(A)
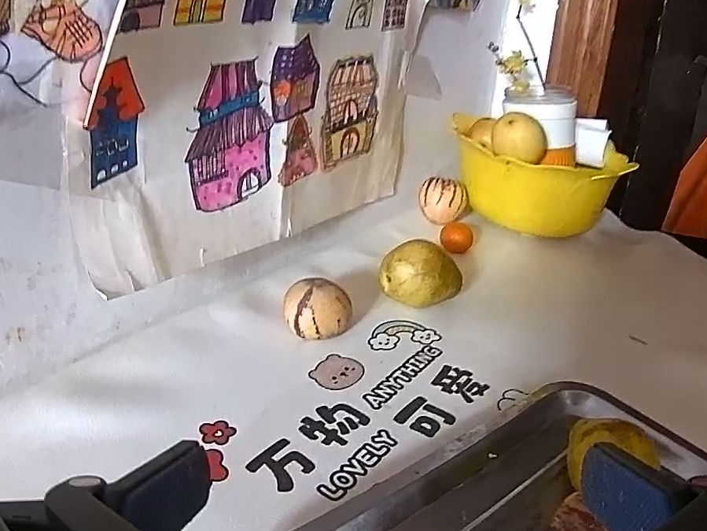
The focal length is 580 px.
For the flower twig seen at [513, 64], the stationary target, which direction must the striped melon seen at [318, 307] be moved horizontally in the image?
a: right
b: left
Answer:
a
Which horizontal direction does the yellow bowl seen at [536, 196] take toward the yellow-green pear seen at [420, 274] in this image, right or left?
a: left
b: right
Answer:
a
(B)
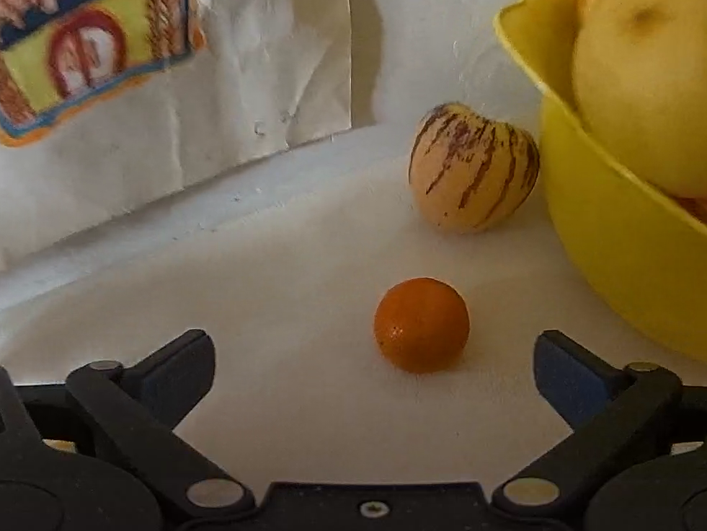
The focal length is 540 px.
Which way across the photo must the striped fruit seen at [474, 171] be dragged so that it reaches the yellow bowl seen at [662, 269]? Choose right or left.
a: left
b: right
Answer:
b
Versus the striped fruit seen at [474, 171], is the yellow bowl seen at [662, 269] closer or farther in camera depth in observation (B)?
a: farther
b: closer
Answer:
b
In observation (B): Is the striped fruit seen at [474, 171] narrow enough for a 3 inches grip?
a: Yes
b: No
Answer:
a
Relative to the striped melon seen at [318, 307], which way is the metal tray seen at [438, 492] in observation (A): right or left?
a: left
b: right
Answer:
b
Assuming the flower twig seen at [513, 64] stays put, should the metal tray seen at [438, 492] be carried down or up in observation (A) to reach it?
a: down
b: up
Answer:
b
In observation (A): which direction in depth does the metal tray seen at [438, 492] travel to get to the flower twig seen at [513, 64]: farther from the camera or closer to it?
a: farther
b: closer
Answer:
a
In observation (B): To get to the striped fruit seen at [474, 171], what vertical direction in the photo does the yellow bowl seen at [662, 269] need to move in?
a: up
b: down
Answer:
a
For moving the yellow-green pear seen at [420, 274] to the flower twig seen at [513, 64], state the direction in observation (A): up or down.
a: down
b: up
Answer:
b
